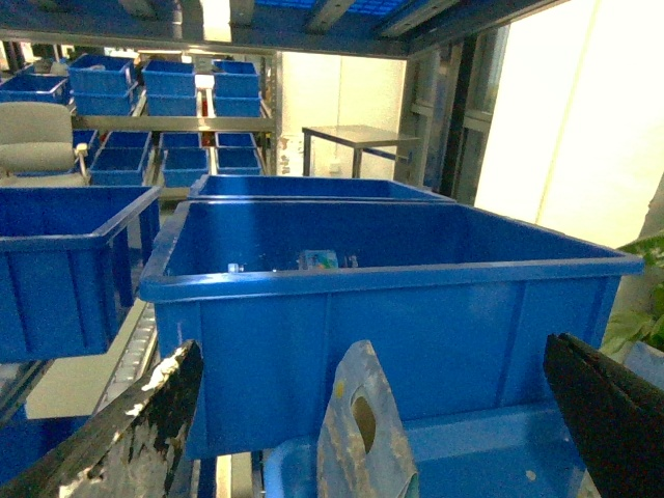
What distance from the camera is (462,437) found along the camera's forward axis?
0.402 meters

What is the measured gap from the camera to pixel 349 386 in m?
0.275

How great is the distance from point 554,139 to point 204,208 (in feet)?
4.581

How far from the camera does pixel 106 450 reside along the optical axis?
65mm

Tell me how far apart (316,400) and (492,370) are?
180 millimetres

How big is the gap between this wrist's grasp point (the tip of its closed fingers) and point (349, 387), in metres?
0.185

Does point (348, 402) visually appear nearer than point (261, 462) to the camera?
Yes

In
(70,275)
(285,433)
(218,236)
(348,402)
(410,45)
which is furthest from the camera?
(410,45)

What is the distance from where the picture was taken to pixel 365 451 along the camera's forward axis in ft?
0.758

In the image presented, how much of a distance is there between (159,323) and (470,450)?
0.309m

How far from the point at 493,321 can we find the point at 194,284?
27.0 cm

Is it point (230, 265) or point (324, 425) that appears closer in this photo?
point (324, 425)

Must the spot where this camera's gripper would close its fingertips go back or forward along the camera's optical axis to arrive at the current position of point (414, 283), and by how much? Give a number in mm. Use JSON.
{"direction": "forward", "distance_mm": 245}

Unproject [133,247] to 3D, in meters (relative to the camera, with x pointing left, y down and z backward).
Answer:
(0.351, -0.018, -0.704)

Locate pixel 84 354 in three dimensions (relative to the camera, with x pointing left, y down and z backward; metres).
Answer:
(0.347, 0.131, -0.562)

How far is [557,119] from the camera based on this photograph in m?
1.516

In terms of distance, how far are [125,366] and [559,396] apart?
57.8 centimetres

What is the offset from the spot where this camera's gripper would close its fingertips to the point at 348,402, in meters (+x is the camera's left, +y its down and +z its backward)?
(0.004, 0.070, -0.169)

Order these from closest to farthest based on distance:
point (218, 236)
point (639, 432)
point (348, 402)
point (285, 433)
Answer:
point (639, 432) → point (348, 402) → point (285, 433) → point (218, 236)

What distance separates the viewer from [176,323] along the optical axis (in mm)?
310

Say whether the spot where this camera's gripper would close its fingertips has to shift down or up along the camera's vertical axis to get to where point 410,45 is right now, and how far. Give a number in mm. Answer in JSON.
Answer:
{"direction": "up", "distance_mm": 481}

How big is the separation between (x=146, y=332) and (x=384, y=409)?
52.6 centimetres

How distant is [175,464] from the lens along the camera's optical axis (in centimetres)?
8.7

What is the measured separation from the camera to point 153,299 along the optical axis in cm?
29.4

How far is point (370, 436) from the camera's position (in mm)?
231

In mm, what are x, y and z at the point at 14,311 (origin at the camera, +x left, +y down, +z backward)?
(406, 67, -515)

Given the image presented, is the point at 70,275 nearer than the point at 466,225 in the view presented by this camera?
Yes
